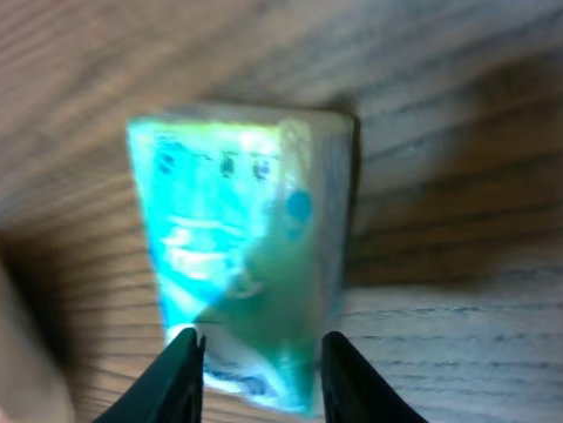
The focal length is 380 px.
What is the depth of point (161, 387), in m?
0.07
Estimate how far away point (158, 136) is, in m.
0.08
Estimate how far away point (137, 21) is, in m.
0.11
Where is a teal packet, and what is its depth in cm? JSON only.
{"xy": [243, 166], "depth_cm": 7.8}
